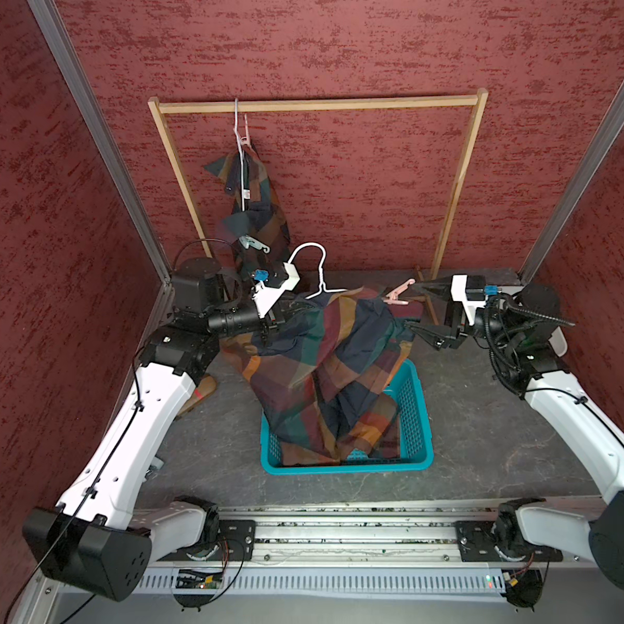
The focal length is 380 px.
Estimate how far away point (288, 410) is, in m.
0.708
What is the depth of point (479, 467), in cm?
85.5
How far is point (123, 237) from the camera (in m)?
1.022
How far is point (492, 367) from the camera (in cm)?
61.2
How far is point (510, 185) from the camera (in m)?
1.016
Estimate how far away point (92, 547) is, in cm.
36.6
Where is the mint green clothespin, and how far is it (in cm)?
(246, 241), 69.8 cm
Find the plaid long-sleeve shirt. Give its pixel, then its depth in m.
(320, 372), 0.768 m
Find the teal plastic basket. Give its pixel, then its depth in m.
(416, 448), 0.816 m
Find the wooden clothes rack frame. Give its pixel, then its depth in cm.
(476, 100), 69.5 cm
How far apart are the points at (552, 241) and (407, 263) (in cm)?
43.1
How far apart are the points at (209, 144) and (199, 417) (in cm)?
67.1
